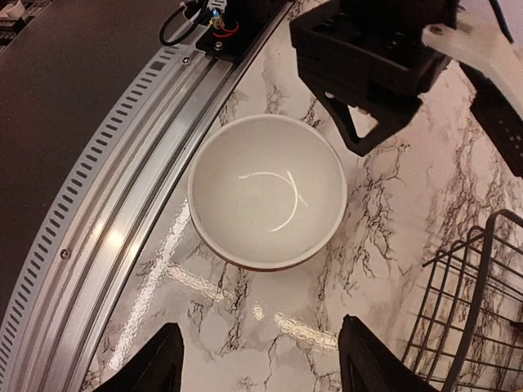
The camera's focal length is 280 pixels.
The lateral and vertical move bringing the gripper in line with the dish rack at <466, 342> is 14 cm right and 6 cm down.
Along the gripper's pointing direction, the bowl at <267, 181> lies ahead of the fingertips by 16 cm.
